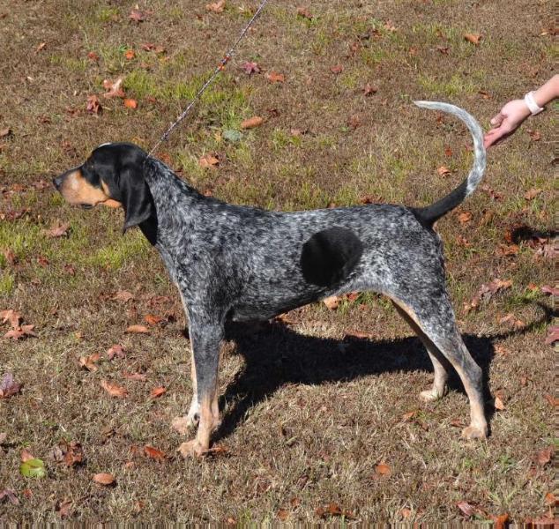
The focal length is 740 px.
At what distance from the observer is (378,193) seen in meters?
8.99

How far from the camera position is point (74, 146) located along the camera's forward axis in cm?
995

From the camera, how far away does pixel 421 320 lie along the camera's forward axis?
538 centimetres

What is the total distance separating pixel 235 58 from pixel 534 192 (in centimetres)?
545

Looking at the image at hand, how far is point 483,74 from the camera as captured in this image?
473 inches

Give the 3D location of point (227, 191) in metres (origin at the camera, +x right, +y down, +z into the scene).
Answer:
(-0.64, -0.89, 9.05)

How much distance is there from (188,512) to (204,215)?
2068 millimetres

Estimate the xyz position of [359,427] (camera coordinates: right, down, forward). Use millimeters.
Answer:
(625, 1275, 5777)

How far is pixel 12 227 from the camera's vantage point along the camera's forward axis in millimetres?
8383

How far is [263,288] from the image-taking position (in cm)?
546

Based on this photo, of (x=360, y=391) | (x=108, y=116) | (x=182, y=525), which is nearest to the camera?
(x=182, y=525)

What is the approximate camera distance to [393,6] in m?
13.8

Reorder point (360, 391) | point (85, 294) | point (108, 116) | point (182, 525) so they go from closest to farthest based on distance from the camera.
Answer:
1. point (182, 525)
2. point (360, 391)
3. point (85, 294)
4. point (108, 116)

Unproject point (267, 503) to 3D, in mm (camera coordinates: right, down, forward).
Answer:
(-81, 1624, 5000)

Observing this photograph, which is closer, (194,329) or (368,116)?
(194,329)

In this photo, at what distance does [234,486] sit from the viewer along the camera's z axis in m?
5.16

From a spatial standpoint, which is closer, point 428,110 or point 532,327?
point 532,327

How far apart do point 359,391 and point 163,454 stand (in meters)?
1.75

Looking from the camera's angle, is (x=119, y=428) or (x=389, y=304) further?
(x=389, y=304)

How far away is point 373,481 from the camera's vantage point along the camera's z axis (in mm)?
5223

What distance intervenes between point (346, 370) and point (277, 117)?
206 inches

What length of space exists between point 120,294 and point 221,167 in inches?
116

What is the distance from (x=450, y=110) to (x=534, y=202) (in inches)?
165
